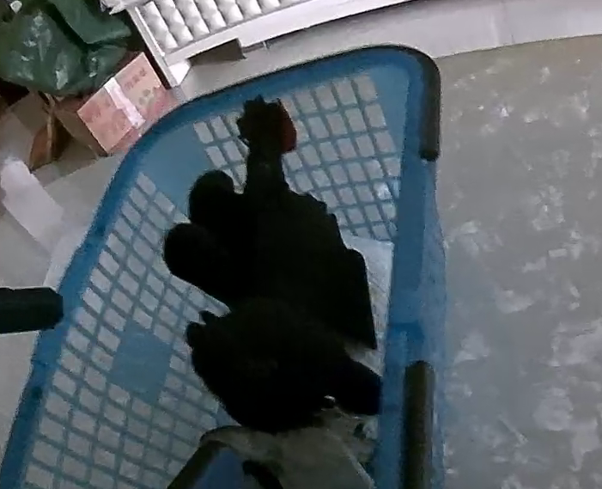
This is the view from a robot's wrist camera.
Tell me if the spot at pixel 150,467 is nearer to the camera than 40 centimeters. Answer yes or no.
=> yes
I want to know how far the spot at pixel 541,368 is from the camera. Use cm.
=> around 23.3 centimeters
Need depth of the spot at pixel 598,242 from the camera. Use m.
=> around 0.263 meters
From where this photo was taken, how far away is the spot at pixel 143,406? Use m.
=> around 0.252 meters
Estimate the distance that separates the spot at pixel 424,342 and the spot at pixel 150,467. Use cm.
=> around 17.6 centimeters
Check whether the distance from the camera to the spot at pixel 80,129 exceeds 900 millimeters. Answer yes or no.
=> yes
